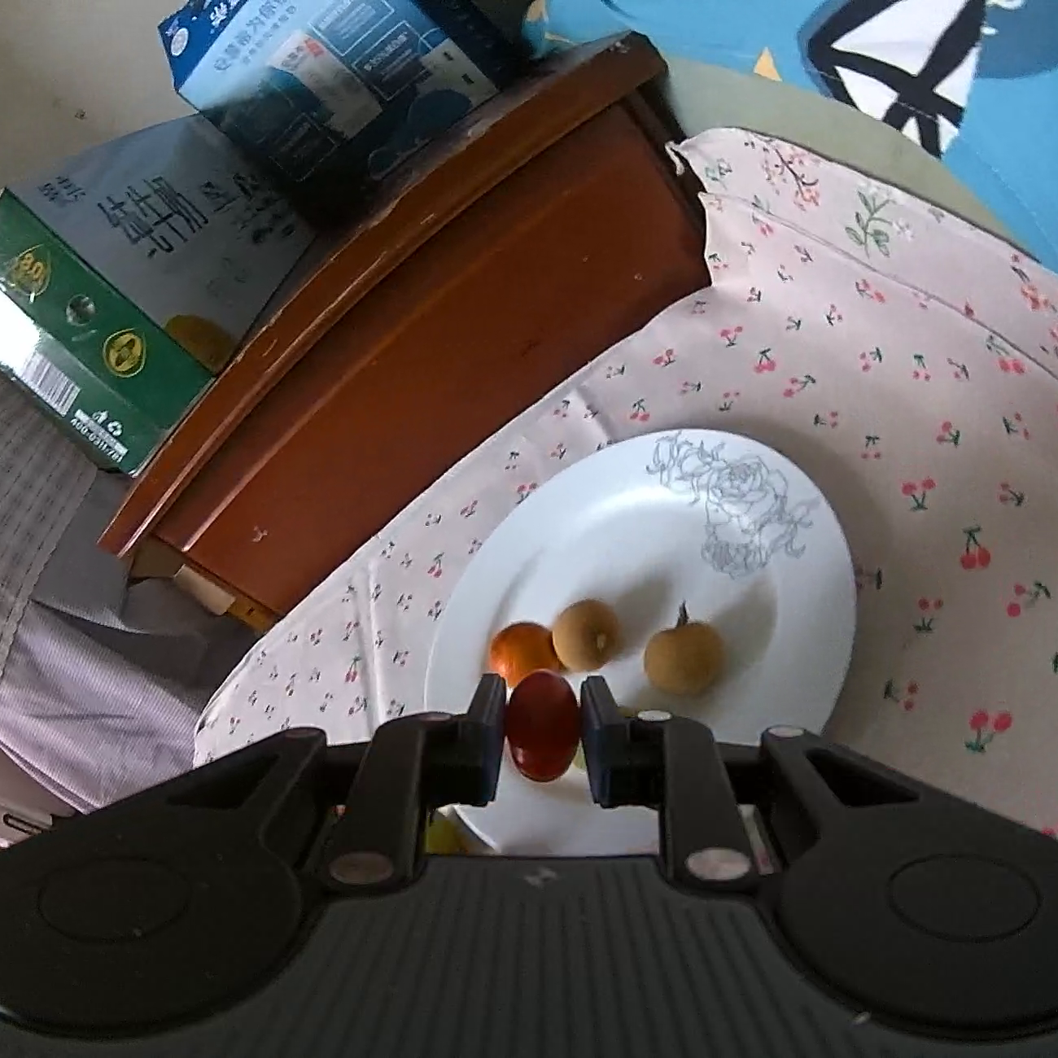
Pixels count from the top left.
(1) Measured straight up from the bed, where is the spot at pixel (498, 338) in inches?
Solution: 2.2 inches
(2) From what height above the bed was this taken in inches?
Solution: 8.2 inches
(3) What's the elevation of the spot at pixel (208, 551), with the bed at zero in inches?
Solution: 3.5 inches
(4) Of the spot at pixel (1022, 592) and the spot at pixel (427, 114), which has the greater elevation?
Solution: the spot at pixel (427, 114)
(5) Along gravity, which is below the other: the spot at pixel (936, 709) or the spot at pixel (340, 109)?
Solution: the spot at pixel (936, 709)
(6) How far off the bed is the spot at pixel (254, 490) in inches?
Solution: 3.7 inches
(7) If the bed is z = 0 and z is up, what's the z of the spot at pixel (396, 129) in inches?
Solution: 7.5 inches
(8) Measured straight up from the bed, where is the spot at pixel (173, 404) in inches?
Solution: 7.1 inches
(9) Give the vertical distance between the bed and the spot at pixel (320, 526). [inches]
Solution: 1.5 inches
